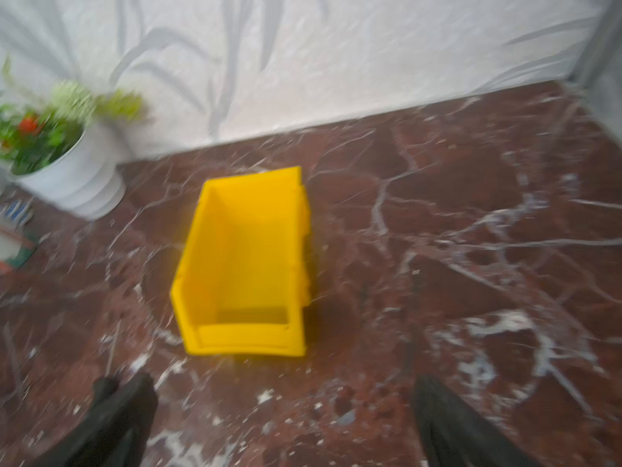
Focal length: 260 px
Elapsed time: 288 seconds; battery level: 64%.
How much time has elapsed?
The elapsed time is 288 seconds.
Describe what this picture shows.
An empty yellow bin sits on a dark reddish-brown marbled surface near a white wall with grey leaf patterns, with a plant in a white pot at the upper left.
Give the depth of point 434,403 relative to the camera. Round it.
Approximately 9 cm.
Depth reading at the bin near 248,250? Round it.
Approximately 34 cm.
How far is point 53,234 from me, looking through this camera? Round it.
Approximately 43 cm.
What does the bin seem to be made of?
It seems to be made of plastic.
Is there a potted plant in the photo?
Yes, there is a potted plant at the upper left.
